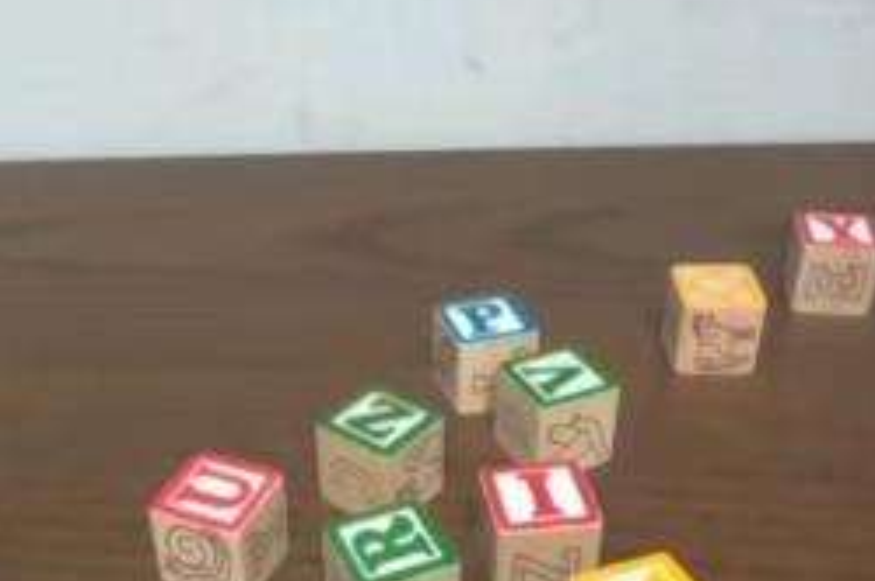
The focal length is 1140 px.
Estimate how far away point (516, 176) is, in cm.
56.6
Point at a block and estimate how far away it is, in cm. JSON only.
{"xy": [215, 509], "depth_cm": 32.6}
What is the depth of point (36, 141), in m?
0.611
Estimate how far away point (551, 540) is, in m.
0.315
